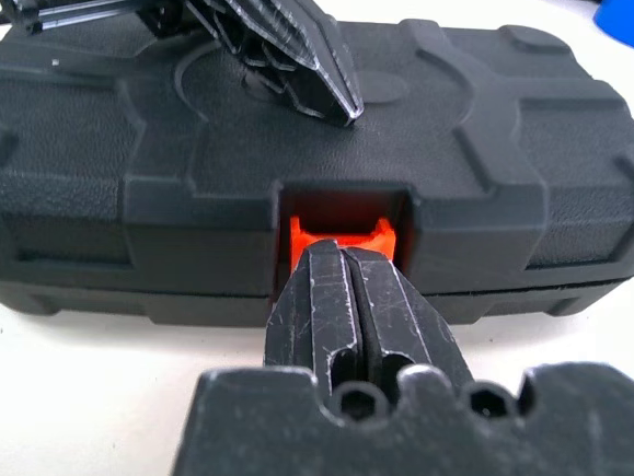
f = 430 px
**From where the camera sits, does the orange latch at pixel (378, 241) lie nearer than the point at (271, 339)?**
nope

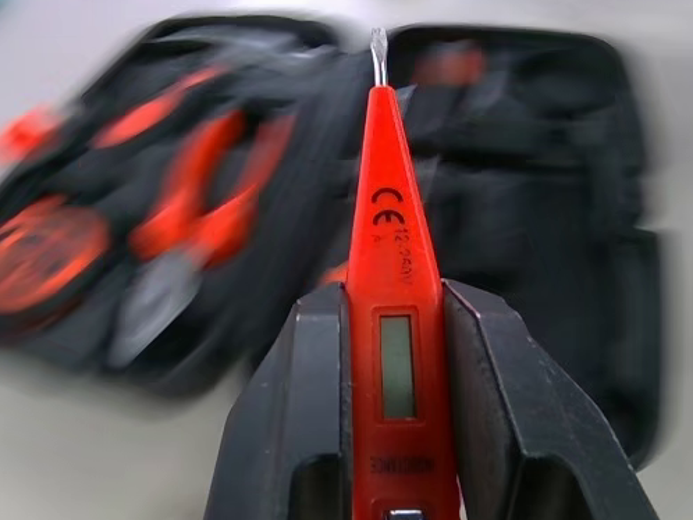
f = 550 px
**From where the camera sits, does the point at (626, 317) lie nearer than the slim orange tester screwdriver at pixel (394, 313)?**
nope

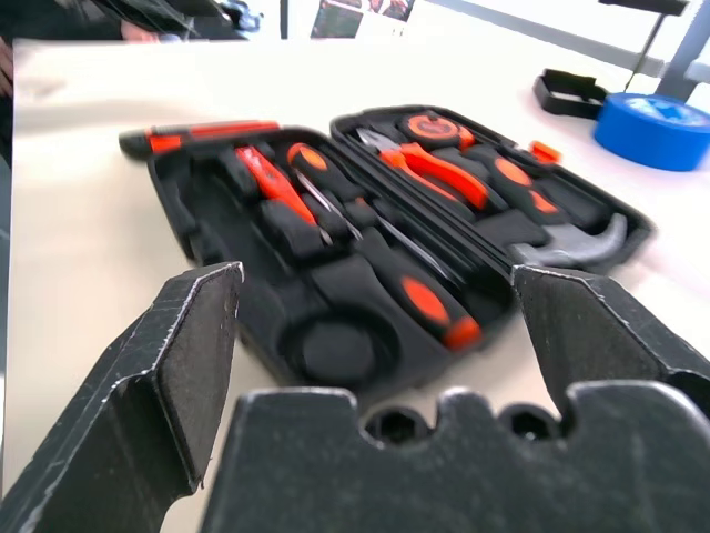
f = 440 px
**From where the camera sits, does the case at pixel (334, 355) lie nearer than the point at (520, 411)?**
nope

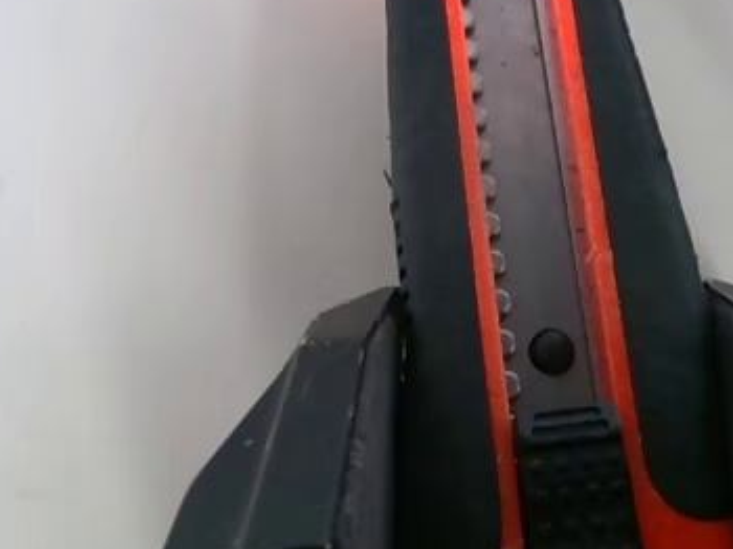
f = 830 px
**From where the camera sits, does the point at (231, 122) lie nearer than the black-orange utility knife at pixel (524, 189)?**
nope

